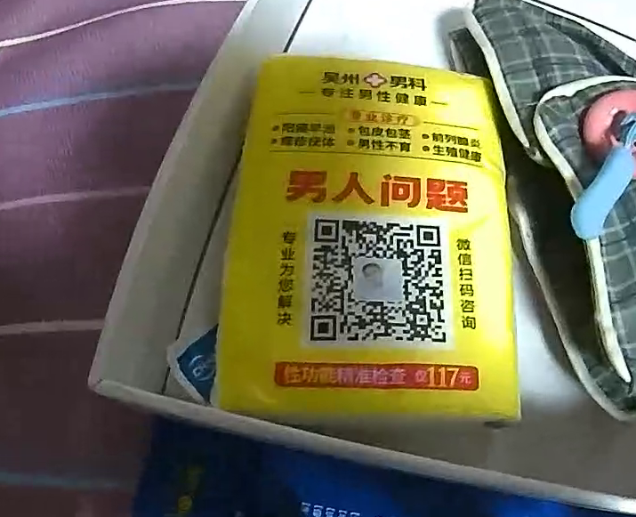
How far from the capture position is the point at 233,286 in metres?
0.12

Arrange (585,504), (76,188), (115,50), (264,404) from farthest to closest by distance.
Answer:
(115,50)
(76,188)
(264,404)
(585,504)

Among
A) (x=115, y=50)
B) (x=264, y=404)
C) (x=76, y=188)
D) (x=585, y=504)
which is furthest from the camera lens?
(x=115, y=50)

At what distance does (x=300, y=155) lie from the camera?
0.14 meters

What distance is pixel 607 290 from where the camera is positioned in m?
0.11

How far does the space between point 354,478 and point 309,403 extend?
1.02 inches

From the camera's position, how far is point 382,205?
5.16 inches

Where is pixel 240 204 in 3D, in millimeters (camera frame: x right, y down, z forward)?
(-19, -14, 132)

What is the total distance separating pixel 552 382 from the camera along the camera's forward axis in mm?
134

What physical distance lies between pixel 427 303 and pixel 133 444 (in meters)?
0.08

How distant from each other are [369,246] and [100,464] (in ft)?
0.29

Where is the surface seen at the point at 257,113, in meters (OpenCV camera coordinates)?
(-0.016, -0.039, 0.141)

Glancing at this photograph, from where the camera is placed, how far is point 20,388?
0.14 meters

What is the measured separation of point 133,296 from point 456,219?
76 millimetres

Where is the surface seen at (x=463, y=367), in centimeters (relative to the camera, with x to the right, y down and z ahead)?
(3.2, 2.3, 11.4)

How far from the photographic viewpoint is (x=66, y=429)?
5.20 inches

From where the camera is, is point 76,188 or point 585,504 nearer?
point 585,504

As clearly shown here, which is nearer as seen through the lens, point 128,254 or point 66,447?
point 128,254

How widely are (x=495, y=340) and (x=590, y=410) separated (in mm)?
42

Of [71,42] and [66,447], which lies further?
[71,42]

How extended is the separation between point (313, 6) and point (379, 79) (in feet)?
0.21

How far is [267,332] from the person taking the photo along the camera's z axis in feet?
0.39

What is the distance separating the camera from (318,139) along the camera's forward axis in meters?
0.14
